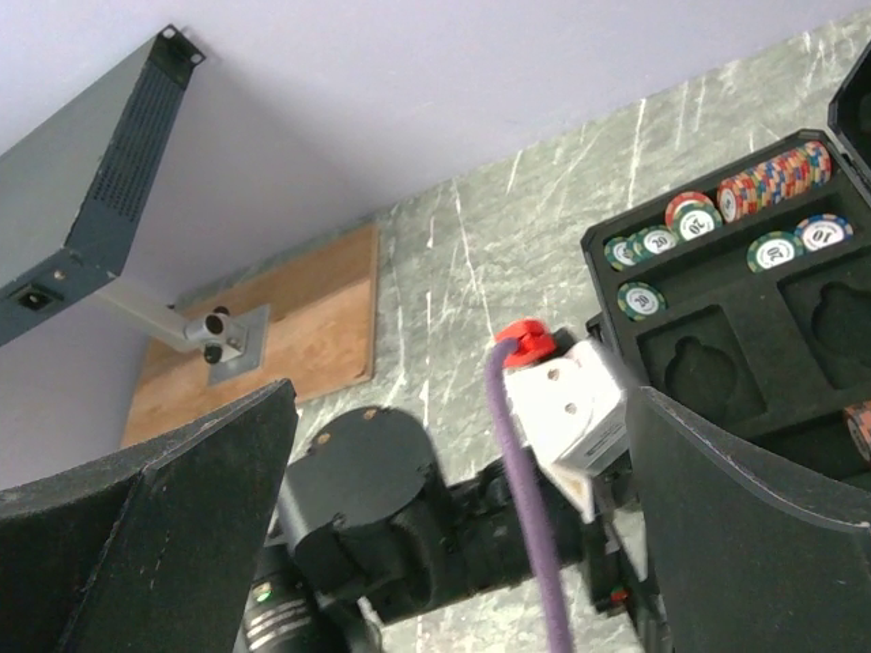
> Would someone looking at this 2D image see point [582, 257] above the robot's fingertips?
Yes.
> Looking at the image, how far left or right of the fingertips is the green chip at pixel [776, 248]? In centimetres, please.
Right: 23.3 cm.
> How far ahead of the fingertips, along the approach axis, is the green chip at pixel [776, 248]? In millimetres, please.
255 mm.
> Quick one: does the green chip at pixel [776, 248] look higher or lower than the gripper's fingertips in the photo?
Higher.
